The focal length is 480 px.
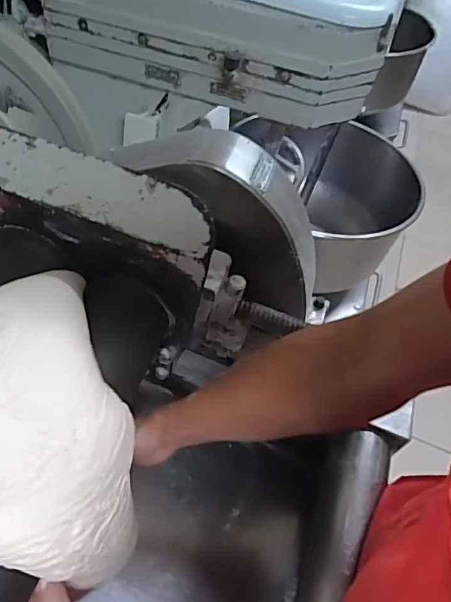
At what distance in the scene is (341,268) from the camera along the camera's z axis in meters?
1.199

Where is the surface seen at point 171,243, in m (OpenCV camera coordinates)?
(-0.058, -0.059, 0.496)

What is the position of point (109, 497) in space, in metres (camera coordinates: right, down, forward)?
(-0.110, 0.181, 0.445)

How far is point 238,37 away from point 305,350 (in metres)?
0.661

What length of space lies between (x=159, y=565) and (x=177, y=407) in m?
0.443

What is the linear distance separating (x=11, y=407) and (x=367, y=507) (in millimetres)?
436

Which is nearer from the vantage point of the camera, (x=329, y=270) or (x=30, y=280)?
(x=30, y=280)

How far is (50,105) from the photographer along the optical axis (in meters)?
0.677

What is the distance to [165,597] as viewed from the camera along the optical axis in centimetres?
78.8

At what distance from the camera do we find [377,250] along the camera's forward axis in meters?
1.215

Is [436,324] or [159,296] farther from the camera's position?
[159,296]

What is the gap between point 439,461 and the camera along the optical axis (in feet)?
2.911

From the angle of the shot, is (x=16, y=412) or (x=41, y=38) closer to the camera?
(x=16, y=412)

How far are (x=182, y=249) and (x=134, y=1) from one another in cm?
61.7

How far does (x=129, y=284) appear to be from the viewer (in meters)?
0.561

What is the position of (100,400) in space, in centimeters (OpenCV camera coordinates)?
(-11.5, 9.0, 42.9)

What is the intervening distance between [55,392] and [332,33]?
2.436 ft

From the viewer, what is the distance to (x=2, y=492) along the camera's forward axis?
0.351 m

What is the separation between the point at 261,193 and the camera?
1.888 feet

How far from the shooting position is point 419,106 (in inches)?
104.31

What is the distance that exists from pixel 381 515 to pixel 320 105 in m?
0.676

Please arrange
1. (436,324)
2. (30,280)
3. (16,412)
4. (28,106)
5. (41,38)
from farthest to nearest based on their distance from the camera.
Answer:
(41,38) > (28,106) > (30,280) > (16,412) > (436,324)

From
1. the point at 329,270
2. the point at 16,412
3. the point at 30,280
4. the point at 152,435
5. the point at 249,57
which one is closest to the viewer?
the point at 16,412
